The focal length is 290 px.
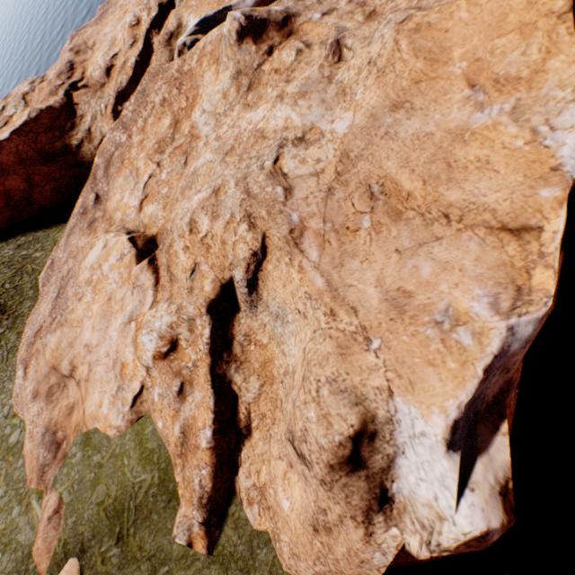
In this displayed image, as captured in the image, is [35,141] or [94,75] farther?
[94,75]

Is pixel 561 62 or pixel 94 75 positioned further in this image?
pixel 94 75

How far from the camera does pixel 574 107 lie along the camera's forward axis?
426 inches

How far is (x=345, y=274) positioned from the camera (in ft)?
40.7

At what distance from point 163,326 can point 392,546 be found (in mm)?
13737

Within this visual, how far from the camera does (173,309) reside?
1585 centimetres

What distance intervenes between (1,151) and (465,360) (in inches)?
1841

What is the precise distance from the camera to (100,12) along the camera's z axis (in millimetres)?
48188

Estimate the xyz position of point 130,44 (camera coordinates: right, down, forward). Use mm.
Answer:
(-19785, -30669, 36281)

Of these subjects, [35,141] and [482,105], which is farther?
[35,141]

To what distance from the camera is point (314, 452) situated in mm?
10594

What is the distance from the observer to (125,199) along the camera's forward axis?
82.8 feet

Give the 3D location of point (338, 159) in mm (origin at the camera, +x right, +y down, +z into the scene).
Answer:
(2666, -6725, 15102)

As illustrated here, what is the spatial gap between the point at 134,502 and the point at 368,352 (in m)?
14.7

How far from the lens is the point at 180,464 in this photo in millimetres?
14625

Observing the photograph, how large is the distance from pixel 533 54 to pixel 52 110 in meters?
48.3

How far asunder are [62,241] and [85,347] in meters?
12.5

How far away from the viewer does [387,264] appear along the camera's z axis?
12148mm

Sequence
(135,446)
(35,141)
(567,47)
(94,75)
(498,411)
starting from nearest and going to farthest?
(498,411), (567,47), (135,446), (35,141), (94,75)

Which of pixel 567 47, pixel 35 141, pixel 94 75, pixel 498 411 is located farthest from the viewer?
pixel 94 75

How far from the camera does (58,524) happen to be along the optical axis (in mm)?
15383

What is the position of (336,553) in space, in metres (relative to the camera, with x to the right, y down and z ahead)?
(1.81, 9.87, 10.66)

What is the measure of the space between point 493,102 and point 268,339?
14444 millimetres
